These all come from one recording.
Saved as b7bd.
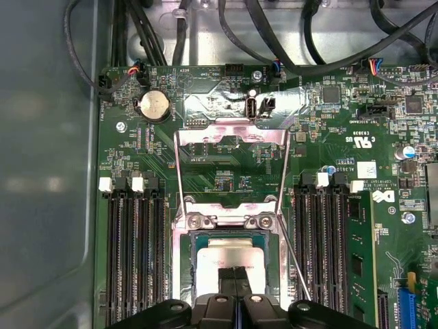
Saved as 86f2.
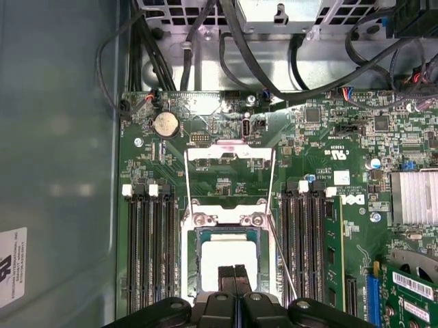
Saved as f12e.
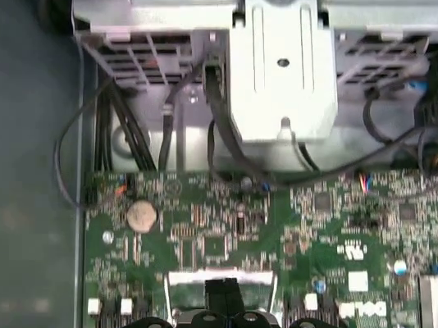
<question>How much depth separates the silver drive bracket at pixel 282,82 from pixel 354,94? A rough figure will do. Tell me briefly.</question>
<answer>101 mm farther.</answer>
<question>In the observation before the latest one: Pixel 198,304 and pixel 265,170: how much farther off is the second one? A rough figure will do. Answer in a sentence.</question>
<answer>Pixel 265,170 sits 116 mm further back.</answer>
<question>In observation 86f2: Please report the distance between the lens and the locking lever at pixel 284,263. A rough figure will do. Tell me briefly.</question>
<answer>Approximately 215 mm.</answer>
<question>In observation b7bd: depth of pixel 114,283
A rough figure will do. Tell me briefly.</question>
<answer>Somewhere near 177 mm.</answer>
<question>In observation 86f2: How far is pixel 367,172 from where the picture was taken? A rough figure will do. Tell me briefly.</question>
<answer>224 mm.</answer>
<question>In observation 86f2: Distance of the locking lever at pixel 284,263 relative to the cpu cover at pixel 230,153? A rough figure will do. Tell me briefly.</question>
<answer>~98 mm</answer>
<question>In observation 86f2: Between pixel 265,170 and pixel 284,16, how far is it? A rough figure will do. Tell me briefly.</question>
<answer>About 114 mm, straight-line.</answer>
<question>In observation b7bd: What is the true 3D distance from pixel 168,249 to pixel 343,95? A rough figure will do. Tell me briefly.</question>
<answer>approx 161 mm</answer>
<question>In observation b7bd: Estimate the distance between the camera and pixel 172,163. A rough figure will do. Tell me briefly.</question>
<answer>Roughly 186 mm from the viewpoint.</answer>
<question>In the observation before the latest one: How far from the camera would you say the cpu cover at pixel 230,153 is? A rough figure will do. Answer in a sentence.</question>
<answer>It's roughly 224 mm from the lens.</answer>
